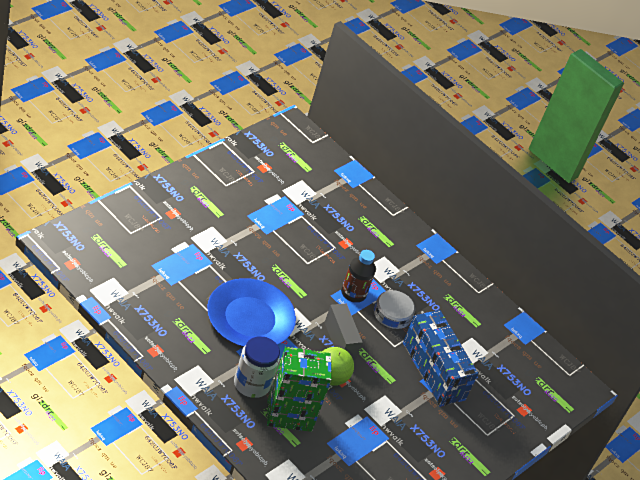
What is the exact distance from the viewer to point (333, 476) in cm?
293.4

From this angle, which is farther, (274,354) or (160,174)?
(160,174)

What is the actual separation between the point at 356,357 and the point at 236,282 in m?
0.299

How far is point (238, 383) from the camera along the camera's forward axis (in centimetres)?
300.5

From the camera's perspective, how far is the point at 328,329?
317.7 cm

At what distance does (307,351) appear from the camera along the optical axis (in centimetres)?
290.6

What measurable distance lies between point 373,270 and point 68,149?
5.396 feet

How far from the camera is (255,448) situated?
115.64 inches

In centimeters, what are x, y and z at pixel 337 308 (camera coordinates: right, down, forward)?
(3.6, 14.2, 315.2)

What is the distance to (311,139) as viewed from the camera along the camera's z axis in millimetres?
3572

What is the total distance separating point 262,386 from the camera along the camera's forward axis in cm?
299.0

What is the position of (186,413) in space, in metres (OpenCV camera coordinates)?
(-0.260, 0.338, 2.957)

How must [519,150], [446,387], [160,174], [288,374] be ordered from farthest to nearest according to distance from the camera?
[519,150], [160,174], [446,387], [288,374]

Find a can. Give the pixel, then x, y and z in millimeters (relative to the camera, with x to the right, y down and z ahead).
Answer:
(394,309), at (158, 147, 3216)

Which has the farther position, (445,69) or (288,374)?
(445,69)

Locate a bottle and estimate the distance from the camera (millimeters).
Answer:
(359, 277), 3195 millimeters

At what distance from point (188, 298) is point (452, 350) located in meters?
0.557

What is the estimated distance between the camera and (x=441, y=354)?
3.082 metres

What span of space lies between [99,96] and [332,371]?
1.983 meters
